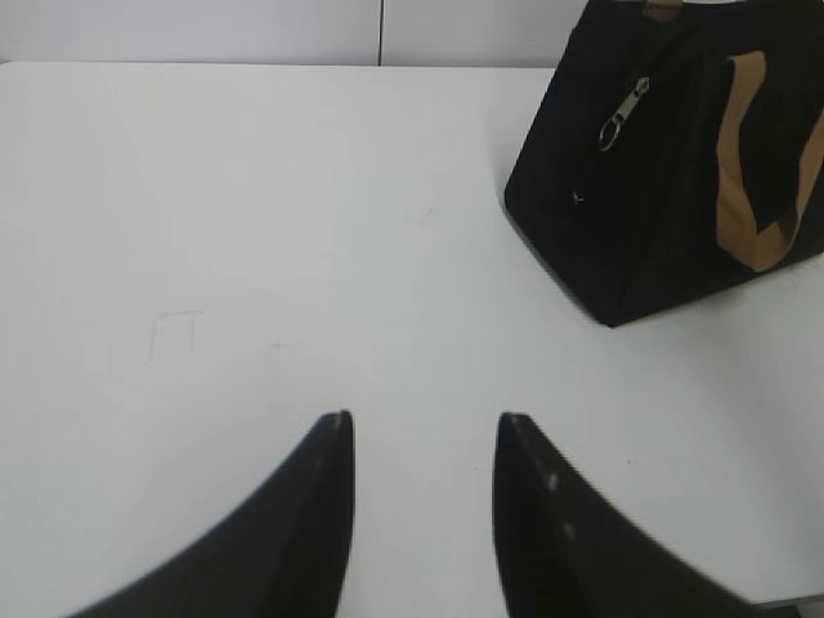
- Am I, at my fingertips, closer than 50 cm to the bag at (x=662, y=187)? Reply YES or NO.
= YES
